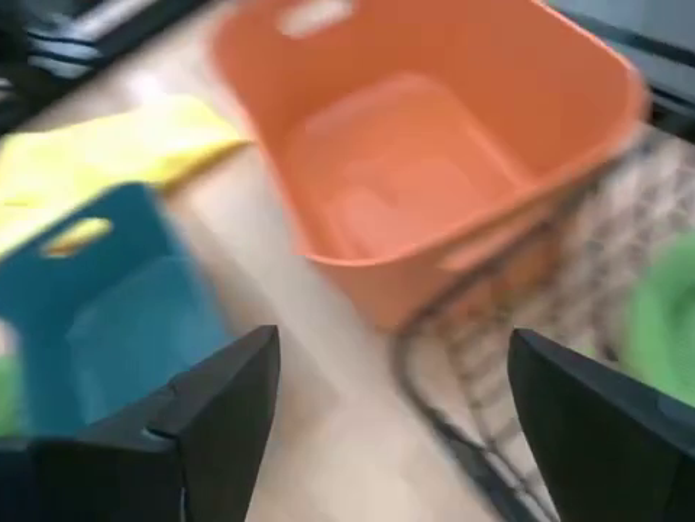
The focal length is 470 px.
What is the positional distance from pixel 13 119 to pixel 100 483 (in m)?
0.700

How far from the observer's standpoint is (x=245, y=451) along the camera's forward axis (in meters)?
0.081

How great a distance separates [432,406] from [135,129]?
41.8 centimetres

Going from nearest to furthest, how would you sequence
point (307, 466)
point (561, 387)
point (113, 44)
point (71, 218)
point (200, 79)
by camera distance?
point (561, 387) → point (307, 466) → point (71, 218) → point (200, 79) → point (113, 44)

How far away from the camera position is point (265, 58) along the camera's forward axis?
37.2cm

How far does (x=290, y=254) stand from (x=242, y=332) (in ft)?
0.233

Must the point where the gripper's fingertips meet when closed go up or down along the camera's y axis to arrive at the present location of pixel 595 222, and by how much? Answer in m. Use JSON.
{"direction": "up", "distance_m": 0.045}

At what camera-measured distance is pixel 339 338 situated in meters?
0.323

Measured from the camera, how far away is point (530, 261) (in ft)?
0.905

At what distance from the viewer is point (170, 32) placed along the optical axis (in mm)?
623

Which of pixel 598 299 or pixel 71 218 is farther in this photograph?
pixel 71 218

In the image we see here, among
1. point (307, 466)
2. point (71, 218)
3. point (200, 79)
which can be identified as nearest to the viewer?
point (307, 466)

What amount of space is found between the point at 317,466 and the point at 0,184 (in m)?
0.421

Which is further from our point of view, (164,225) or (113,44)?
(113,44)

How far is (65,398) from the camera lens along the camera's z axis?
328 mm

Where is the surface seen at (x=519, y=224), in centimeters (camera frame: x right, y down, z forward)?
(8.3, -1.8, 22.4)

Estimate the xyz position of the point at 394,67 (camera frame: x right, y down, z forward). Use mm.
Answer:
(42, -172, 418)

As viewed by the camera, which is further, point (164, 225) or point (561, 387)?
point (164, 225)

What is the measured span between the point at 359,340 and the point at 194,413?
25.8 centimetres

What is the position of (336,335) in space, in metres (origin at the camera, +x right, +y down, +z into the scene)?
(-0.007, 0.052, 0.325)

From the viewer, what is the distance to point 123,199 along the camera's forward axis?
0.340m

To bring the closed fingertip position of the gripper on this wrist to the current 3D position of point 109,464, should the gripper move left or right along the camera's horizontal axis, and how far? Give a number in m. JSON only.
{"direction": "left", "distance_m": 0.035}

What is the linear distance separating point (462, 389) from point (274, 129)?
0.854ft

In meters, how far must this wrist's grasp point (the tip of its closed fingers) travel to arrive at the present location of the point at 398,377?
0.196

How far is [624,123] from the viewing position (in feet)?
0.693

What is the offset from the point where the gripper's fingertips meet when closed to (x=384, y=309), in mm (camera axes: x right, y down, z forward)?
(8, 8, 152)

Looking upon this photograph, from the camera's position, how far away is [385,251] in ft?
1.143
